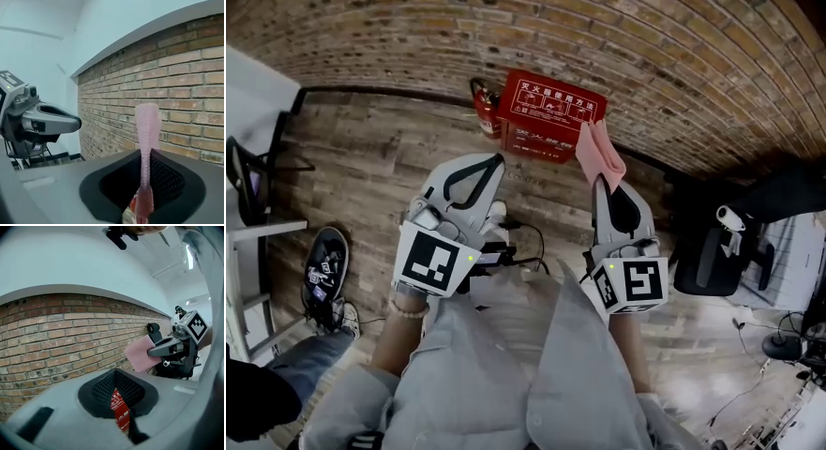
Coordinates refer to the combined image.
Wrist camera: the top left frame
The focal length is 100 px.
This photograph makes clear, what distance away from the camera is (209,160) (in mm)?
296

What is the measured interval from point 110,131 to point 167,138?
1.864ft

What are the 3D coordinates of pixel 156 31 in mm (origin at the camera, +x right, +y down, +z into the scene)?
(218, -446, 423)

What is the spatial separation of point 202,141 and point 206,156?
0.075 metres

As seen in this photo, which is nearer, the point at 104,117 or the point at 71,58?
the point at 104,117

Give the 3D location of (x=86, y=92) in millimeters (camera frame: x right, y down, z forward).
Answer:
(-355, -258, 1444)

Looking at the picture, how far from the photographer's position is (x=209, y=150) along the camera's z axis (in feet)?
0.973

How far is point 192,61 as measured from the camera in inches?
13.03

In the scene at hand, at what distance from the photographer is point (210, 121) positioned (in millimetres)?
291

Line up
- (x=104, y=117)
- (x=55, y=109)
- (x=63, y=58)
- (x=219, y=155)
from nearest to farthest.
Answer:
(x=55, y=109)
(x=219, y=155)
(x=104, y=117)
(x=63, y=58)

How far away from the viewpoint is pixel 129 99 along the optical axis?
70.5 cm

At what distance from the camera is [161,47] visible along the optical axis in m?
0.455

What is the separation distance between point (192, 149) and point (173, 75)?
15.13 inches

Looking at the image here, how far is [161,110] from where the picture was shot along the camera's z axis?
498mm

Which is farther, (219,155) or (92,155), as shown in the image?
(92,155)

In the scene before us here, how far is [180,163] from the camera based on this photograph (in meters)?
0.065

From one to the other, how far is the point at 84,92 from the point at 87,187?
1.548 m

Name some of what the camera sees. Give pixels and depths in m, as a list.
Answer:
- cloth (146,134): 0.099 m
